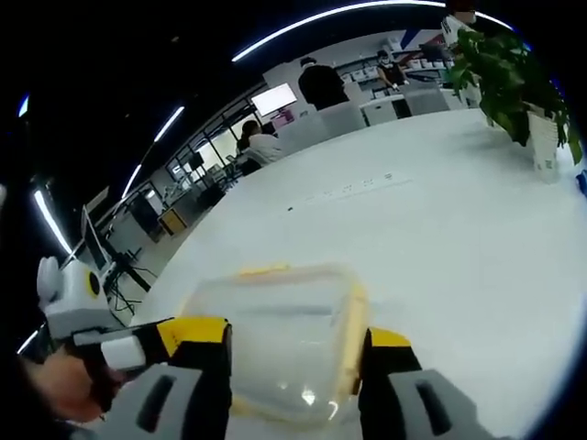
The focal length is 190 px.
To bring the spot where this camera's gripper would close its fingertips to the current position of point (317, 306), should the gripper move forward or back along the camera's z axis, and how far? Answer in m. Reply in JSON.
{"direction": "forward", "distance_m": 0.047}

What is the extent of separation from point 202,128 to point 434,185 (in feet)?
19.931

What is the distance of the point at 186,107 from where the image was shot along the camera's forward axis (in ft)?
10.212

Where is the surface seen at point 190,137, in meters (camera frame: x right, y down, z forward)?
(-3.118, -2.970, 4.606)

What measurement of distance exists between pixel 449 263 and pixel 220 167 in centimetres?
563.5

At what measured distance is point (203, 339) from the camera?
8.3 cm

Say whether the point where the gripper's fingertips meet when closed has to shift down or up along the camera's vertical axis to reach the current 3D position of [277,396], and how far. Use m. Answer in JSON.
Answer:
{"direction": "down", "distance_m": 0.080}

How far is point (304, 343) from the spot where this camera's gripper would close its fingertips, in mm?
48

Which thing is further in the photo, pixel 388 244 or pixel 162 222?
pixel 162 222

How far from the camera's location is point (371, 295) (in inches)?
6.74

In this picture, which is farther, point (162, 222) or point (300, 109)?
point (162, 222)

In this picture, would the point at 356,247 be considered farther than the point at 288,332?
Yes

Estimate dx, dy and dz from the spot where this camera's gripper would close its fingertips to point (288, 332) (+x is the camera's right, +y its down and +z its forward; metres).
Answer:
(-0.017, 0.037, 0.043)

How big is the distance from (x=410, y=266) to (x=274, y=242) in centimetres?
22.3

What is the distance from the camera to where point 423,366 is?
9.6 centimetres

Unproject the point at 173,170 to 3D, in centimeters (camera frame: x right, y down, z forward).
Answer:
(-378.5, -205.0, 494.8)

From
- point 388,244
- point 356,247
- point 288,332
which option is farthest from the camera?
point 356,247

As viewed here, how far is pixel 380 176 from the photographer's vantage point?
0.341 meters

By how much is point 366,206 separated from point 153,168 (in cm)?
665.8

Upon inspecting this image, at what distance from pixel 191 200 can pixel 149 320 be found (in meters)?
5.081

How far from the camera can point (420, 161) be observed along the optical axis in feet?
1.022

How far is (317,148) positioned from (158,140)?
497.5 centimetres

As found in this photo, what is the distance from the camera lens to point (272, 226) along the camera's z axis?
0.382 m

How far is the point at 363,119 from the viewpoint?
747 mm

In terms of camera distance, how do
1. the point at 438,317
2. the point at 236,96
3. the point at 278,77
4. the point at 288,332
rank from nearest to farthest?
1. the point at 438,317
2. the point at 288,332
3. the point at 278,77
4. the point at 236,96

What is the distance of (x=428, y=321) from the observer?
0.398 feet

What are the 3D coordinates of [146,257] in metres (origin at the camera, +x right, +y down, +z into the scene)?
(-4.480, 0.629, 4.558)
